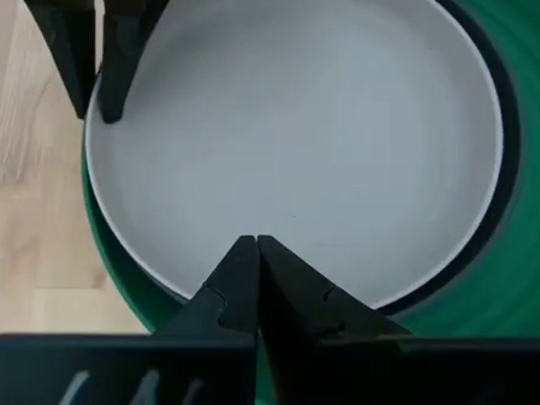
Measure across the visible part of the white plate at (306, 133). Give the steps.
True span ~ 18.8 cm
Edge pixels: (87, 140), (502, 140)
Apparent span = 502 - 87 = 415 px
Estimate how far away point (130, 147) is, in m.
0.203
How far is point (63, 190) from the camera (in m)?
0.252
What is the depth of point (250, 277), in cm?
7.9
